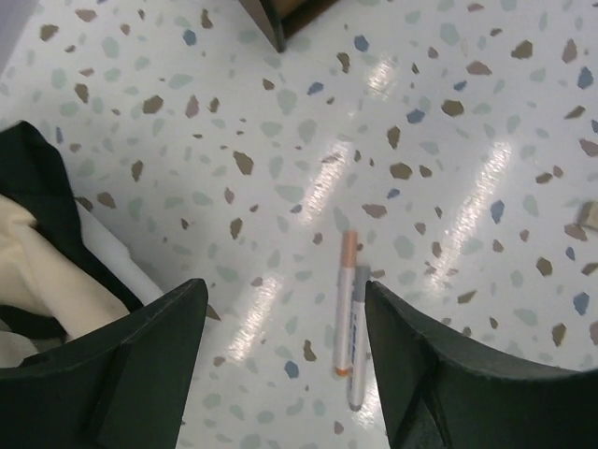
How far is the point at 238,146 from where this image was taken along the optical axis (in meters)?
0.329

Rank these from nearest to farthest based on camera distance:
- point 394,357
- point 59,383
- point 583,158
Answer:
point 59,383 < point 394,357 < point 583,158

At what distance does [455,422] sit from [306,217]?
264 millimetres

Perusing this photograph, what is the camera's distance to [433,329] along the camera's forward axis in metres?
0.092

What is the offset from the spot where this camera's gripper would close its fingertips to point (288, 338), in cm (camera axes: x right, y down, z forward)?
(-0.7, 7.3, 17.3)

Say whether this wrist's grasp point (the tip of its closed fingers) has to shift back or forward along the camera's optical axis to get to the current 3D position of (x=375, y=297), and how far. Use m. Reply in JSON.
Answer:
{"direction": "back", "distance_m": 0.020}

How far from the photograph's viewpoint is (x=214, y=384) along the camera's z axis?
32.4cm

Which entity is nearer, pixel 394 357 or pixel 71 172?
pixel 394 357

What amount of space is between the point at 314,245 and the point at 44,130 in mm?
279

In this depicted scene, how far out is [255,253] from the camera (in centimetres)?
32.5

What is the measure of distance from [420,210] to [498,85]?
128mm

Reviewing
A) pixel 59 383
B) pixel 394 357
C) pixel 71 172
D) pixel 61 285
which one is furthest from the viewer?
pixel 71 172

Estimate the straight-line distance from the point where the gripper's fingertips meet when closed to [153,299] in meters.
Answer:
0.115

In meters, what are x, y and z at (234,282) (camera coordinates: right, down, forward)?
(-0.063, 0.049, 0.326)

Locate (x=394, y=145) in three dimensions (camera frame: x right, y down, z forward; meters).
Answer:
(0.079, -0.072, 0.319)

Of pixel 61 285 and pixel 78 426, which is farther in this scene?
pixel 61 285

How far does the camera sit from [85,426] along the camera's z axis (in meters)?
0.064

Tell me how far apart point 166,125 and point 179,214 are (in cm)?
8.3

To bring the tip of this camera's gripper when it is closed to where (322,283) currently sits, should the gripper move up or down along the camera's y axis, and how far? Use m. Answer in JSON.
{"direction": "down", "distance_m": 0.025}

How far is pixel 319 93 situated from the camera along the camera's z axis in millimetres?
325

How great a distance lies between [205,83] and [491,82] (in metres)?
0.254

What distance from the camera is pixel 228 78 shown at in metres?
0.331

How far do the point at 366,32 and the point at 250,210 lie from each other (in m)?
0.190

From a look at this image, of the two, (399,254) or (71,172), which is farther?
(71,172)

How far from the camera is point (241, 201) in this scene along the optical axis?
32.7 cm

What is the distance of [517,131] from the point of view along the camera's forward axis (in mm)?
311

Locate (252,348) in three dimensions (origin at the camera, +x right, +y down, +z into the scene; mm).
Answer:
(-46, 107, 323)
